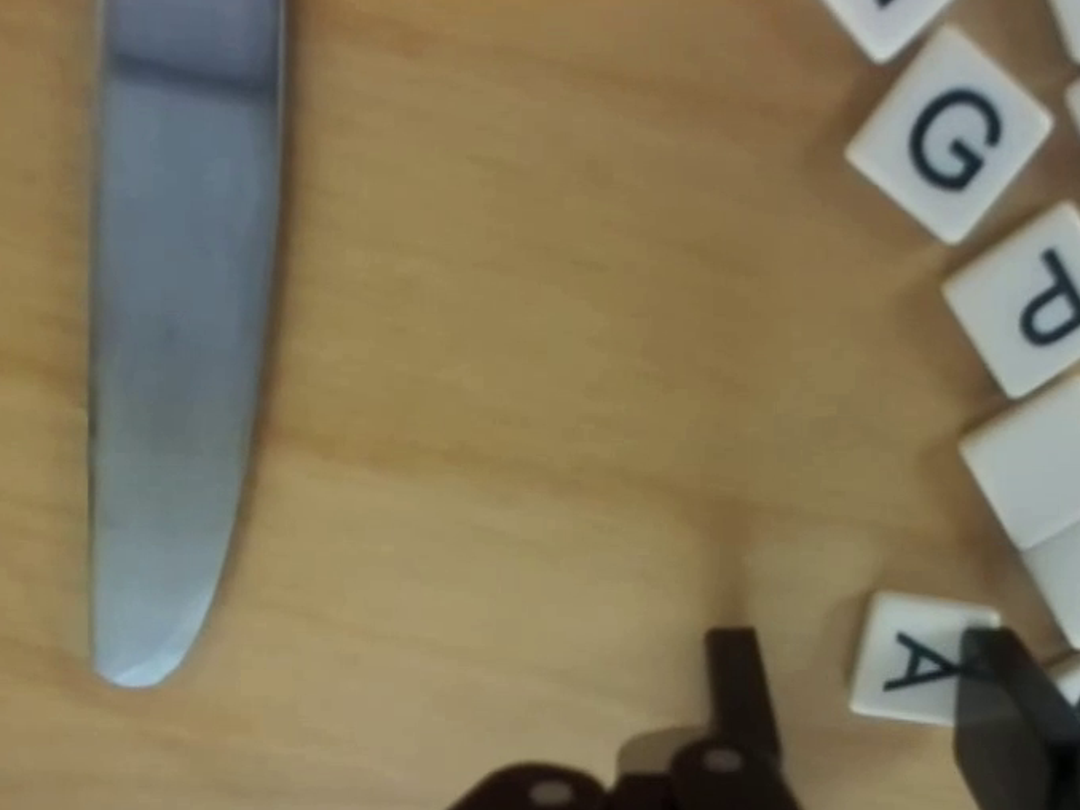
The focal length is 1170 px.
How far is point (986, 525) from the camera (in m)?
0.164
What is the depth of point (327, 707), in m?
0.174
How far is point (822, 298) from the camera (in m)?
0.152
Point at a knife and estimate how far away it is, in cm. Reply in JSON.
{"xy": [179, 381], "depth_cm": 15.2}
